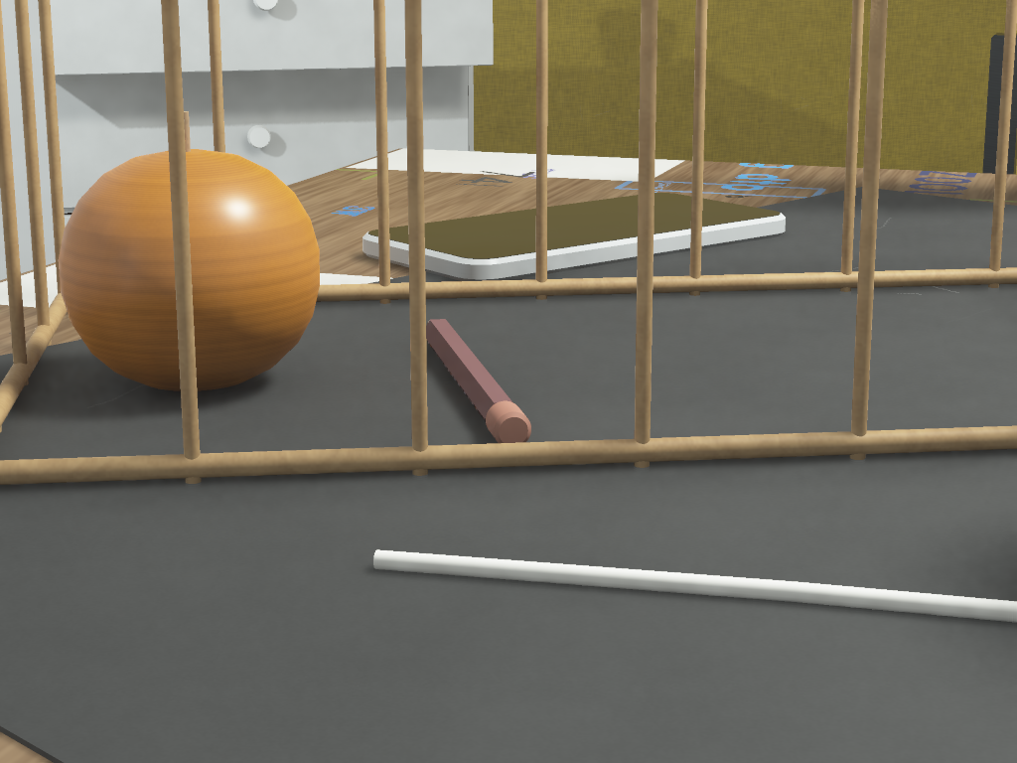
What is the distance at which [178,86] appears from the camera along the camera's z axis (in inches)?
14.96

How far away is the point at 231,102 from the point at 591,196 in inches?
56.79

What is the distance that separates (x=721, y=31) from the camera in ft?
11.207

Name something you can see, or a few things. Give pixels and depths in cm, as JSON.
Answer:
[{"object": "phone", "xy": [573, 236], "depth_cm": 65.0}]

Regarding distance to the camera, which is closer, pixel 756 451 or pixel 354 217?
pixel 756 451

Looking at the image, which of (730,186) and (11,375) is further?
(730,186)

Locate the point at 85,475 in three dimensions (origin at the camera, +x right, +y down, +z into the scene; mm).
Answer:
(-92, 21, 398)

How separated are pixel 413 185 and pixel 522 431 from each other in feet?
0.224

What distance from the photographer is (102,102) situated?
2138 mm

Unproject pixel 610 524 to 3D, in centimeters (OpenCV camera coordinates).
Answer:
(2.1, 2.9, 37.5)

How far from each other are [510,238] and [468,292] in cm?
6.9

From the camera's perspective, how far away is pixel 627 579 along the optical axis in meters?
0.338

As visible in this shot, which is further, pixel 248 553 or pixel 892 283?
pixel 892 283

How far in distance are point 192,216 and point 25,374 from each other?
70mm

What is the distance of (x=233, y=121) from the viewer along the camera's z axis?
85.72 inches

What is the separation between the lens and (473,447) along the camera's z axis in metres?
0.407

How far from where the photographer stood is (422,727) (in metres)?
0.283

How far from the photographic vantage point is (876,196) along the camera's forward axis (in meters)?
0.402
